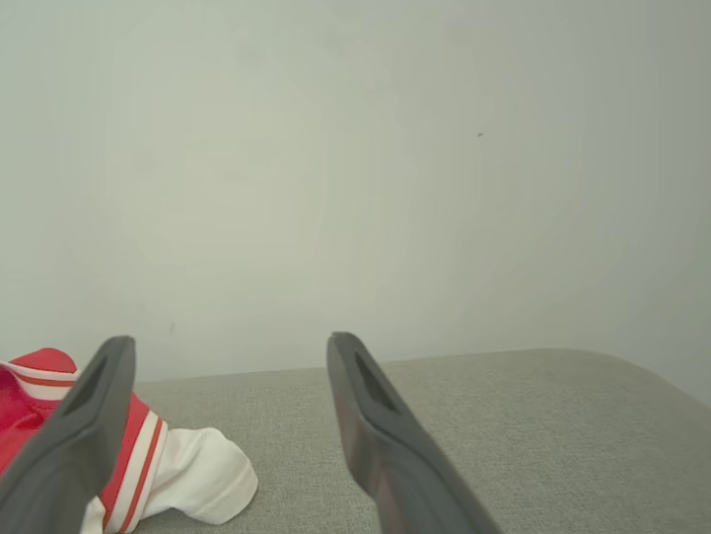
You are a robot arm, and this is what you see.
Distance of pixel (487, 103) relative to pixel (240, 279) (m)? Answer: 0.344
For this image, determine the depth of pixel (149, 490). I need it in m. Answer: 0.244
Between pixel (423, 502) and pixel (324, 473), what's the distance (m)? Answer: 0.260
Report the depth value at pixel (324, 473). I need it in m. Answer: 0.309
Determine the additional camera distance of pixel (240, 279) over pixel (94, 394). I need it in m. Answer: 0.515
Please tell me whether pixel (423, 502) or pixel (487, 103) is farther from the camera. Answer: pixel (487, 103)
Quick one: depth of pixel (234, 352) (m)? Answer: 0.616
